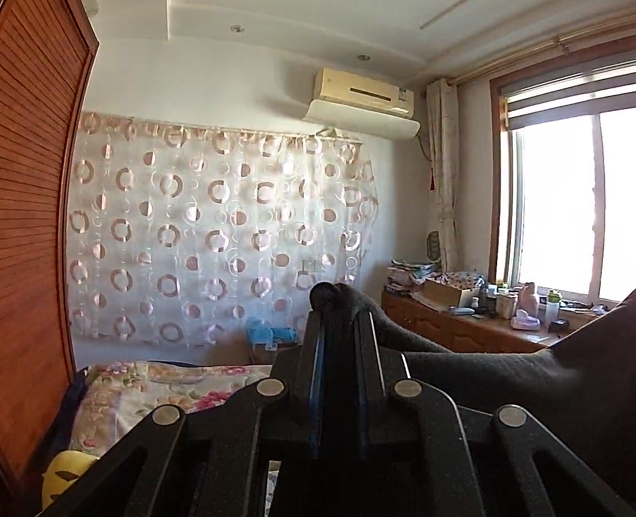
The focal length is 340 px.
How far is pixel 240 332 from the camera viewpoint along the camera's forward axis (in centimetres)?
207.5

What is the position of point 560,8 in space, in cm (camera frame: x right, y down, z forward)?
(126.1, -130.9, 107.4)

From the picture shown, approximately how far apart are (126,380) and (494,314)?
1.906 m

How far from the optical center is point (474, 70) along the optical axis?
76.96 inches

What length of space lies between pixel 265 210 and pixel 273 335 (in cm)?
77.1

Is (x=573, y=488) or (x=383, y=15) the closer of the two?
(x=573, y=488)

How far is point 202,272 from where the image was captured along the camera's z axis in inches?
77.29

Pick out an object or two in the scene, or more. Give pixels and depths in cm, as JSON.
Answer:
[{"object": "bed", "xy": [171, 381], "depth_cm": 119.8}]

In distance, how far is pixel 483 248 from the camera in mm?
2051

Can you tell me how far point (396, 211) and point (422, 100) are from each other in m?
0.928

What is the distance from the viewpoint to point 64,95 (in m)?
0.770

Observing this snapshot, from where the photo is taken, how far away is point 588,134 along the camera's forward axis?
1.372 metres

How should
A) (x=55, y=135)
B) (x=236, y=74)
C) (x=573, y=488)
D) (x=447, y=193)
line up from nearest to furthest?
(x=573, y=488), (x=55, y=135), (x=236, y=74), (x=447, y=193)

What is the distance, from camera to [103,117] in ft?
5.353

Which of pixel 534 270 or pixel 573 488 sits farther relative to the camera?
pixel 534 270

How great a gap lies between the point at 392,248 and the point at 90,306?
2081 mm

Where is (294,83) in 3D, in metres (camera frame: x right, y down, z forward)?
(-0.175, -1.166, 2.066)

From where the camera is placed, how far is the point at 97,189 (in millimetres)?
1672
